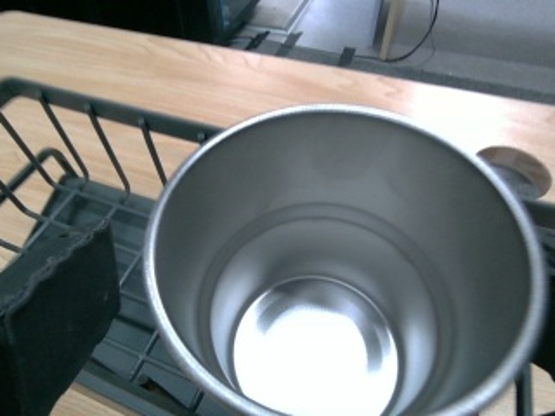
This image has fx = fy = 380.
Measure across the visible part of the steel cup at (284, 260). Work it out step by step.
True span ≈ 7.1 cm
Opposite edges: (144, 260), (545, 260)
Apparent span = 545 - 144 = 401 px
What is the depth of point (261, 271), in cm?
12.9
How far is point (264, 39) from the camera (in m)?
1.593
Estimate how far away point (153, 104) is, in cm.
32.0
